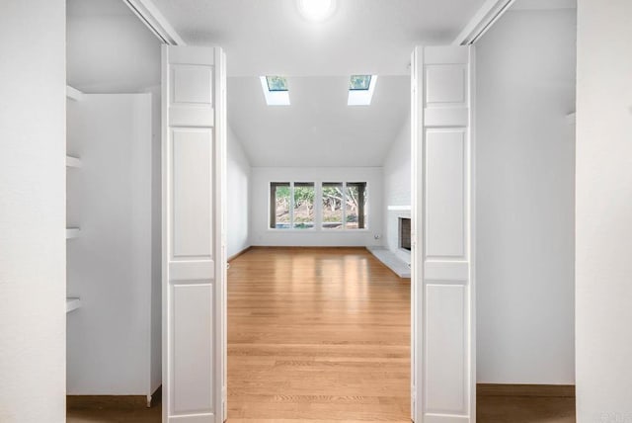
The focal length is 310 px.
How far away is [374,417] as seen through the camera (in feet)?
6.44

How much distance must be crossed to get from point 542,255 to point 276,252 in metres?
7.12

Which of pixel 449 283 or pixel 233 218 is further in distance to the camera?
pixel 233 218

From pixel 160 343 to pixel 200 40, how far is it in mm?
2023

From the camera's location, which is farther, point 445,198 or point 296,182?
point 296,182

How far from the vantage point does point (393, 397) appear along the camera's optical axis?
2.15 metres

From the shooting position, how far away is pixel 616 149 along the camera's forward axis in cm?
88

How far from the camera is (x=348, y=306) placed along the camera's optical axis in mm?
3982

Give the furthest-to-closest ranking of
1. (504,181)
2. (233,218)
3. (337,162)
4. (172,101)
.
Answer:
1. (337,162)
2. (233,218)
3. (504,181)
4. (172,101)

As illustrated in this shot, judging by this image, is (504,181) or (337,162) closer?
(504,181)

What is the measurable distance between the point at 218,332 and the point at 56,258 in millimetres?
1131

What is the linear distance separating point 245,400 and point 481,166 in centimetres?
229

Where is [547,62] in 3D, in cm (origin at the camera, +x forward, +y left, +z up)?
(218, -162, 104)

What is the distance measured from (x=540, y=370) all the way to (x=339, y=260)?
5.34m

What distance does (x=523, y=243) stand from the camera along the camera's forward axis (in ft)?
7.13

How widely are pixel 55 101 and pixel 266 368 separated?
2.28m

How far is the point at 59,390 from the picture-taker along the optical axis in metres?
0.96

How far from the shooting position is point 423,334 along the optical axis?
74.8 inches

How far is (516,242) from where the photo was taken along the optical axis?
2.17 metres

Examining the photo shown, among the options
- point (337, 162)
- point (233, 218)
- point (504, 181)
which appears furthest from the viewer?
point (337, 162)

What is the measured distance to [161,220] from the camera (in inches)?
79.4

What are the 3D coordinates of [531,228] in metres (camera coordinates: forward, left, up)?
(2.18, -1.51, -0.12)

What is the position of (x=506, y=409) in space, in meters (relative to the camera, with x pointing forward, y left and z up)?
(2.06, -1.26, -1.31)
